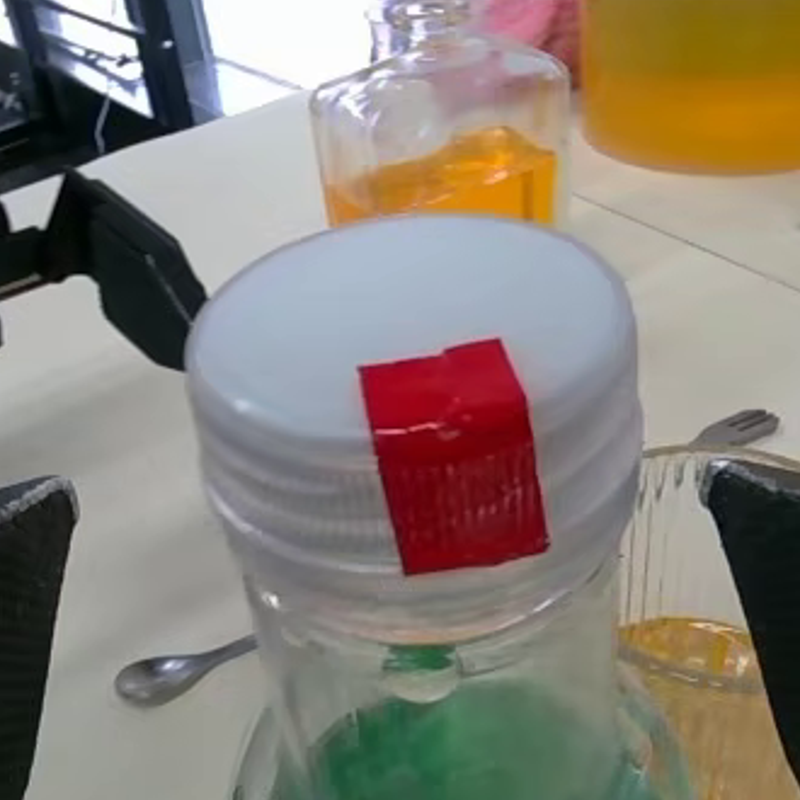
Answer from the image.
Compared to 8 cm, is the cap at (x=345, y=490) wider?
No
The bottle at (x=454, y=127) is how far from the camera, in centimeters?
36.7 cm
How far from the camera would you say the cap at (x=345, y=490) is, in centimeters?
6.9 cm
